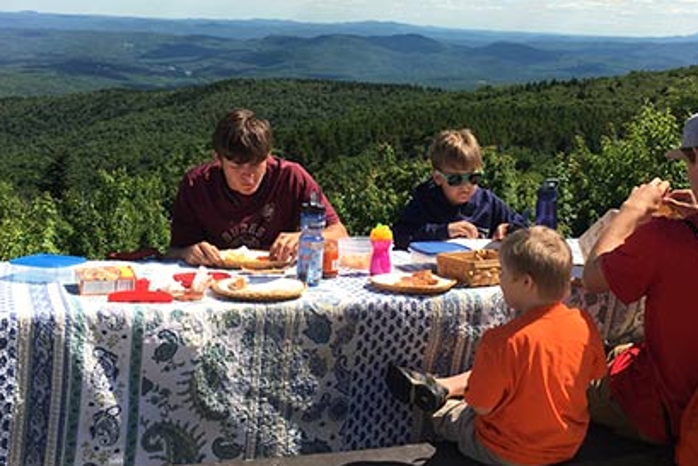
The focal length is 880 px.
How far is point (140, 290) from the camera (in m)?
2.982
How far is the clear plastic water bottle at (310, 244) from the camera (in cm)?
332.4
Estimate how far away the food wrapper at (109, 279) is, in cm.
302.9
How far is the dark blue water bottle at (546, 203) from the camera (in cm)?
397.3
